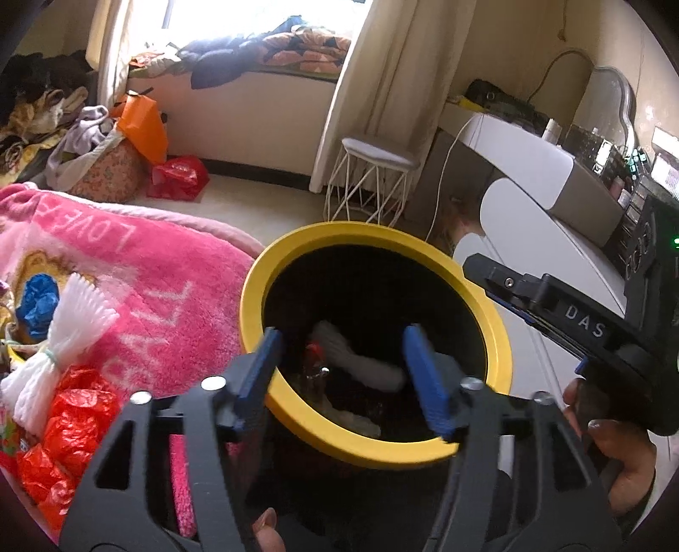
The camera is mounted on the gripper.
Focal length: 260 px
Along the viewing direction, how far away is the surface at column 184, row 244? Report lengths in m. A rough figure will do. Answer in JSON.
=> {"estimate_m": 0.25}
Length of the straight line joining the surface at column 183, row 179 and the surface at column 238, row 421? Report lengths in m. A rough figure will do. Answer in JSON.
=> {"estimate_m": 1.40}
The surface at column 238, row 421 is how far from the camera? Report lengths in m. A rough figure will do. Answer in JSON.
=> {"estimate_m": 0.06}
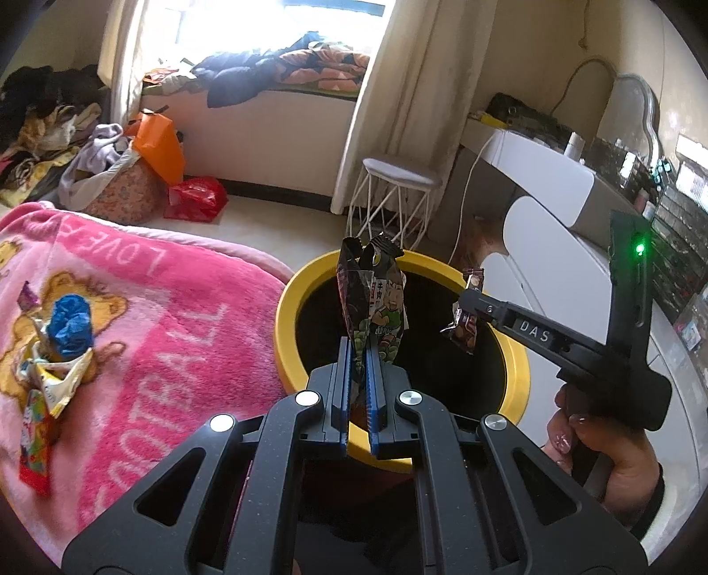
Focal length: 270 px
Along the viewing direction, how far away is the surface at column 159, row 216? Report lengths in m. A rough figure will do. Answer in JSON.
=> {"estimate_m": 1.15}
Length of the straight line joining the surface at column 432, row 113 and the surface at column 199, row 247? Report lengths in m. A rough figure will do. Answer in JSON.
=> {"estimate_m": 1.18}
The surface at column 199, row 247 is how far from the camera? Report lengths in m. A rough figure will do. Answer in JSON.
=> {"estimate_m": 0.31}
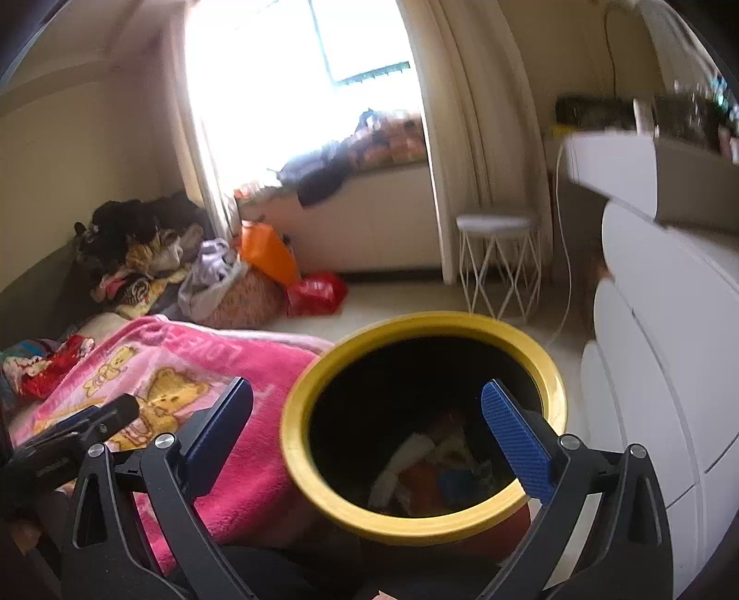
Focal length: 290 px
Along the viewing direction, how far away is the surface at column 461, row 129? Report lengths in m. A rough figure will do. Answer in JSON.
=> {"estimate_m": 0.98}
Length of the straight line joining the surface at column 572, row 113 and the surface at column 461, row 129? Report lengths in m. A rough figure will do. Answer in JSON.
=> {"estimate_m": 0.51}
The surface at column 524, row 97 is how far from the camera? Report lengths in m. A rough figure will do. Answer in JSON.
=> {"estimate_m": 0.81}
